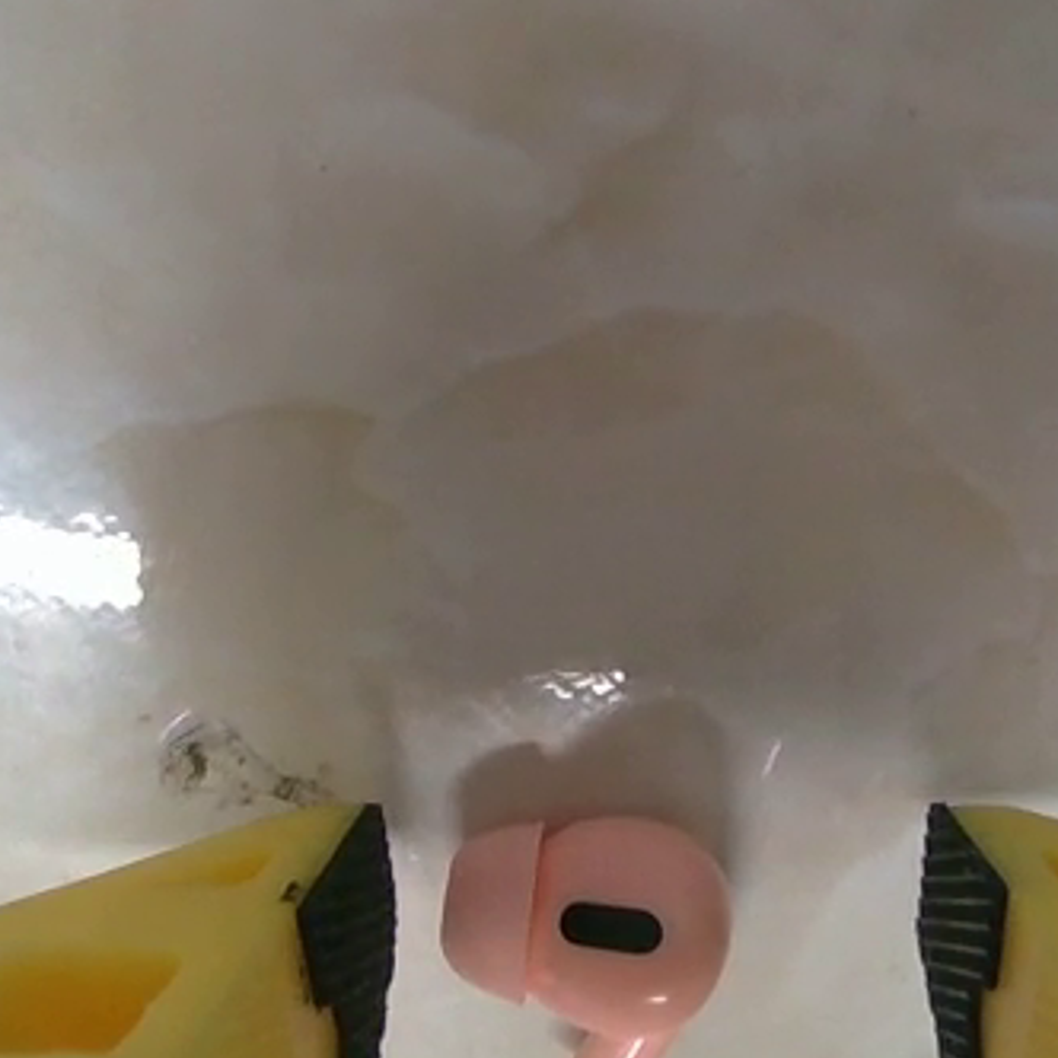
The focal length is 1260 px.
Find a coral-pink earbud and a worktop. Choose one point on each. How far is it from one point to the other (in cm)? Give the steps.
Coral-pink earbud: at (584, 916), depth ≈ 8.8 cm
Worktop: at (686, 94), depth ≈ 8.0 cm
Gap across the image ≈ 5.6 cm
Depth gap = 8.8 − 8.0 = 0.8 cm
Distance = √(gap across the image² + depth gap²) = √(5.6² + 0.8²) = 5.7 cm
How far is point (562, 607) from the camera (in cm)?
9.2
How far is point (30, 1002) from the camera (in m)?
0.070
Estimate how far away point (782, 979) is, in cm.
10.7
